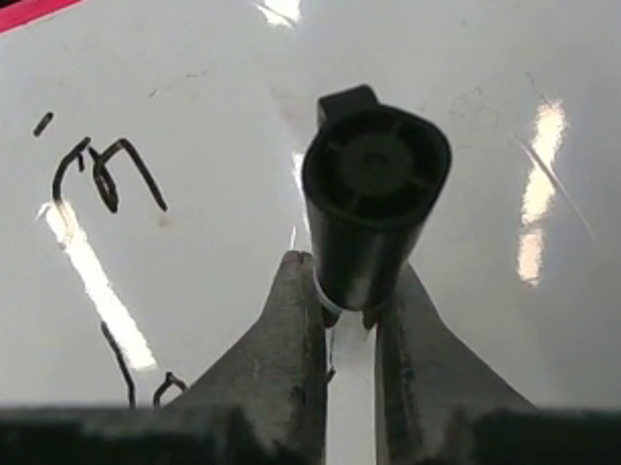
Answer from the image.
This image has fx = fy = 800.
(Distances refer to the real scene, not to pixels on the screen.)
est. distance point (181, 187) to point (524, 178)	9.2cm
point (593, 21) depth (from camera)	19.5cm
camera-to-point (524, 178) distance	20.6cm
point (441, 65) range from camera	20.2cm
point (591, 94) range from camera	19.9cm
